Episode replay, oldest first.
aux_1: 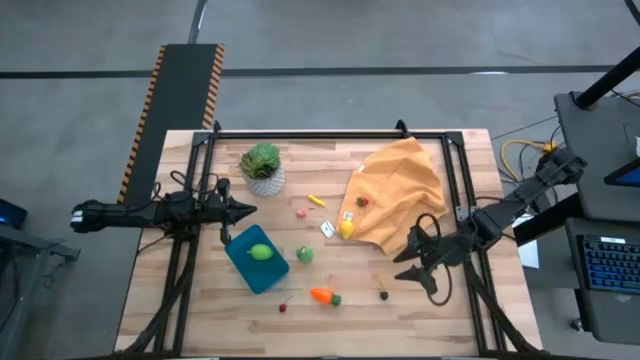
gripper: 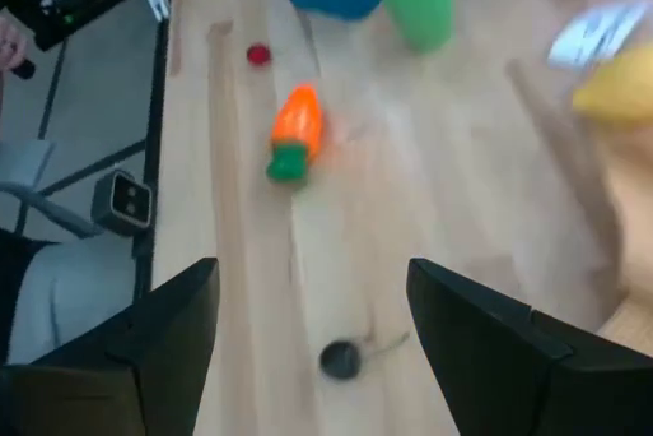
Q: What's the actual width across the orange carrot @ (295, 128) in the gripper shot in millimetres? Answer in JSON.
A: {"estimate_mm": 42}
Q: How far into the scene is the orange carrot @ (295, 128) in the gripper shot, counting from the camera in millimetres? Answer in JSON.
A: {"estimate_mm": 317}
